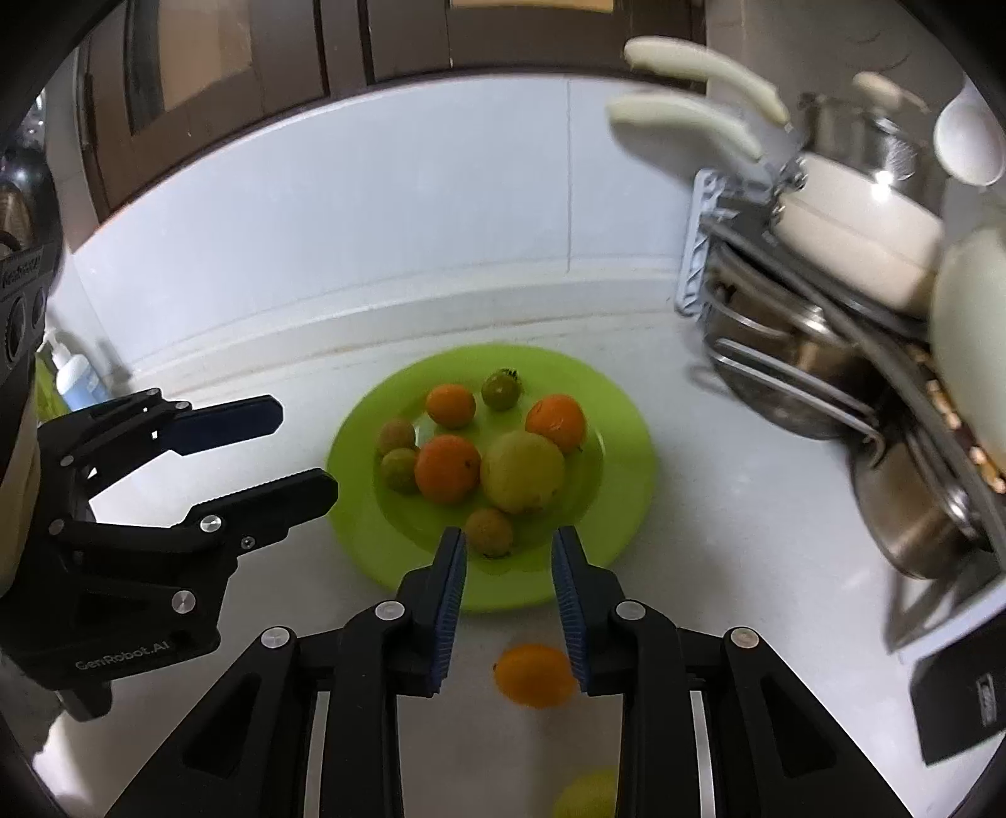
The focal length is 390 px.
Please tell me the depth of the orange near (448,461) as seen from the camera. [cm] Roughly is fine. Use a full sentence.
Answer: From the lens, the orange near (448,461) is about 22 centimetres away.
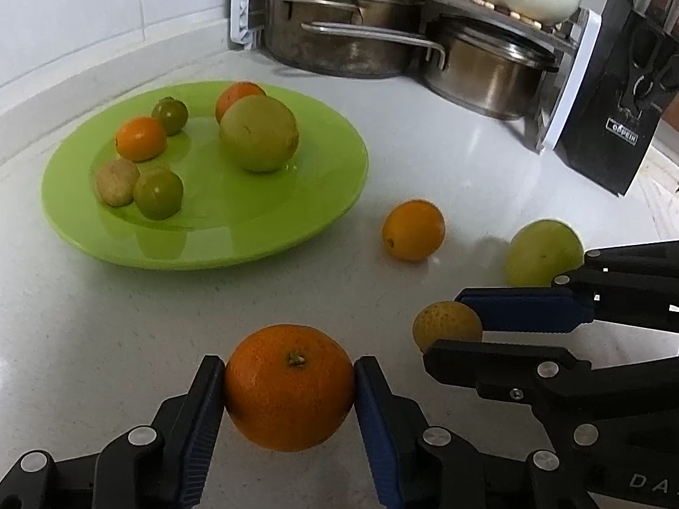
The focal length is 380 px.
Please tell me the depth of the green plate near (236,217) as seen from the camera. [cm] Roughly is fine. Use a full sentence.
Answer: From the lens, the green plate near (236,217) is about 21 centimetres away.
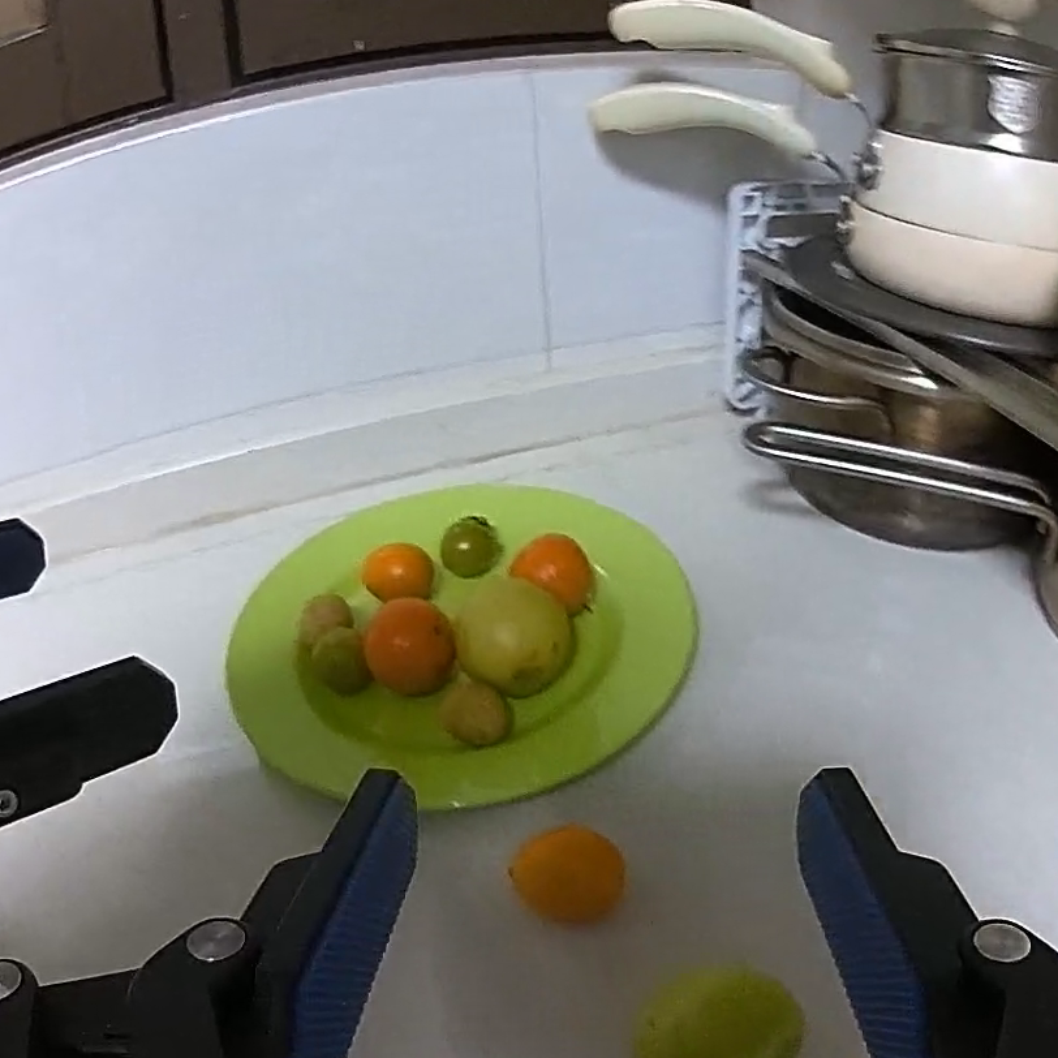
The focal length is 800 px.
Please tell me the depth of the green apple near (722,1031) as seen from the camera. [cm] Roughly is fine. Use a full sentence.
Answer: From the lens, the green apple near (722,1031) is about 19 centimetres away.
